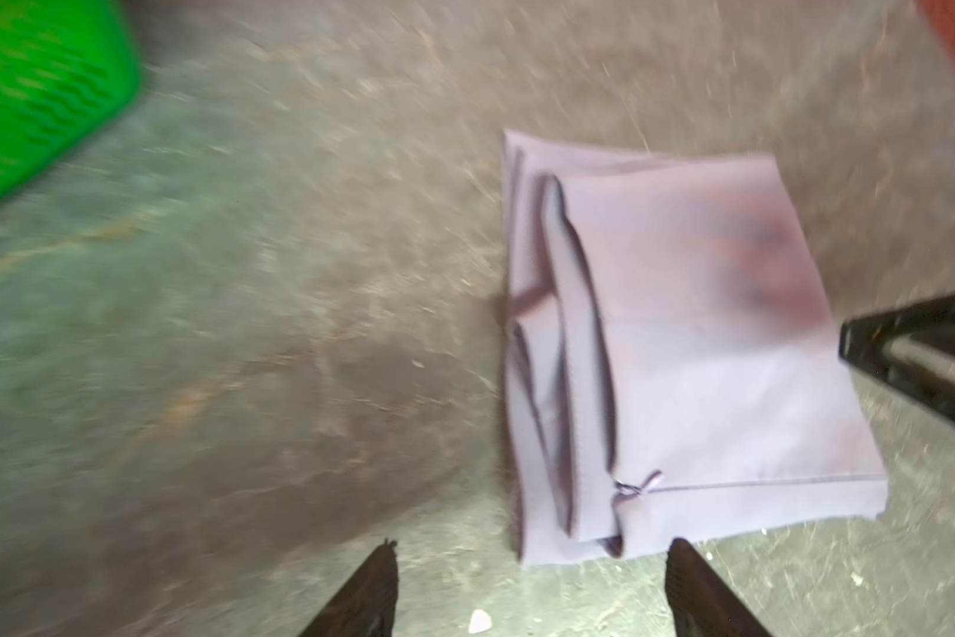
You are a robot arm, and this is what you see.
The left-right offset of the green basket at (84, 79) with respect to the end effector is 22.1 cm left.
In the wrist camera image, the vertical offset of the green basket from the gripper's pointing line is 10.6 cm up.
